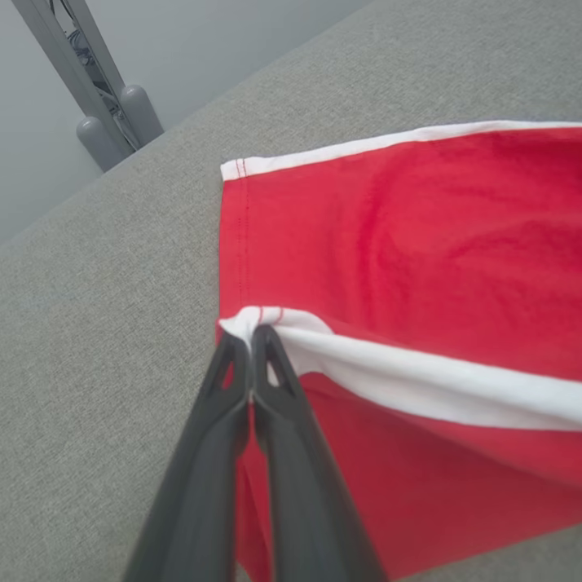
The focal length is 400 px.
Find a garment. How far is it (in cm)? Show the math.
Pixel: (509, 274)
Endpoints: (484, 122), (535, 534)
Size in pixels = √((535 − 484)² + (534 − 122)²) = 415 px
Actual size ≈ 22.0 cm
Depth = focal length × actual size / size in pixels = 400 × 22.0 / 415 = 21.2 cm
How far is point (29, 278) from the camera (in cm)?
28.4
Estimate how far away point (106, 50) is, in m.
0.493
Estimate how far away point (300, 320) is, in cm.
11.8
